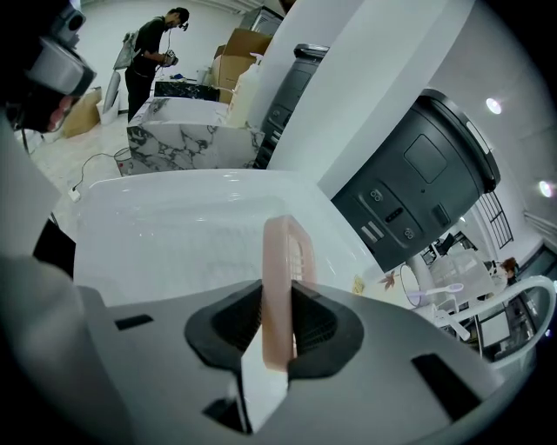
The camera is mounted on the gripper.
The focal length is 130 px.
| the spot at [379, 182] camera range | 0.45 m |
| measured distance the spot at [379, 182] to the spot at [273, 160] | 0.44 m |
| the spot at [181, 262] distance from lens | 0.14 m |
